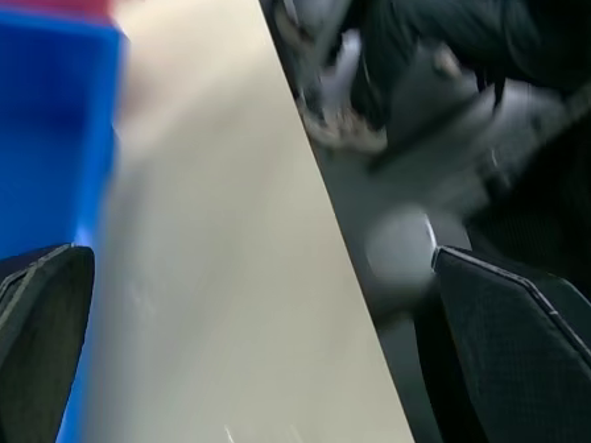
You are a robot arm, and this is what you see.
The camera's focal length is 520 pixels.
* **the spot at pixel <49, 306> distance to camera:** 73 mm
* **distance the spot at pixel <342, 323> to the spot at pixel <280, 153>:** 132 mm
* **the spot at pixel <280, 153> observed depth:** 358 mm
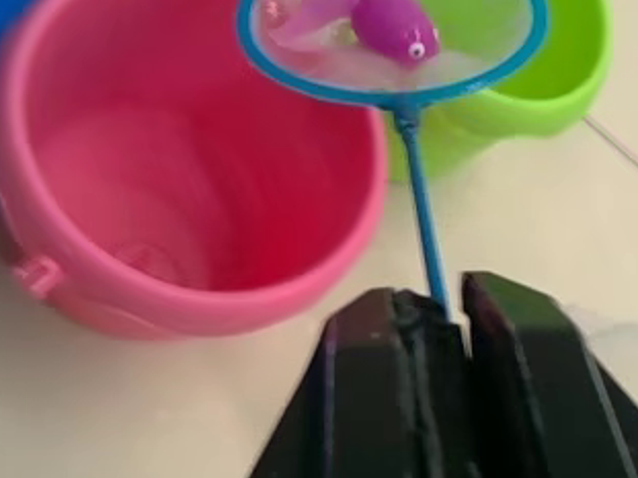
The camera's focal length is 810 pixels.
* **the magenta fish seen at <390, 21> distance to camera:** 202 mm
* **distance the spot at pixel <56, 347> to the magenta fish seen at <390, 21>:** 163 mm
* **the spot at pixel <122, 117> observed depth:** 287 mm
